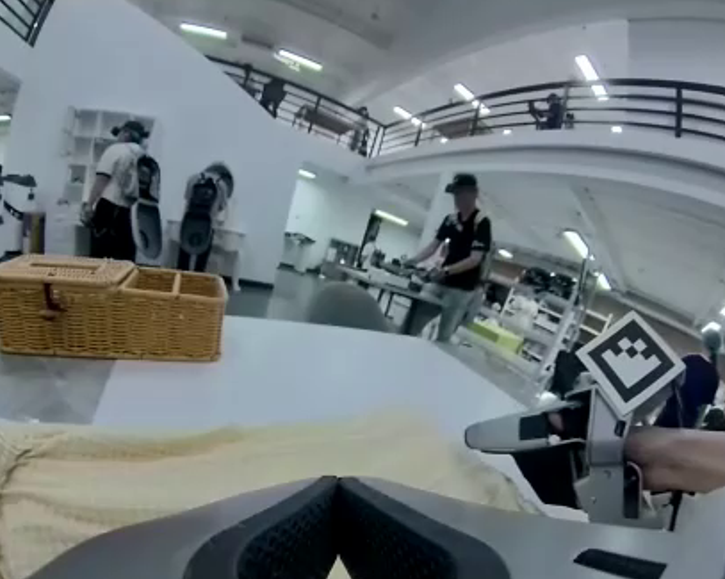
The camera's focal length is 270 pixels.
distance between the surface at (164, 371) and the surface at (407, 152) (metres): 5.02
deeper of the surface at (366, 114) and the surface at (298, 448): surface at (366, 114)
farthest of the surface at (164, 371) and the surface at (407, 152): surface at (407, 152)
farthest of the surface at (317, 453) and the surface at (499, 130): surface at (499, 130)
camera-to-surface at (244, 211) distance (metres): 3.45
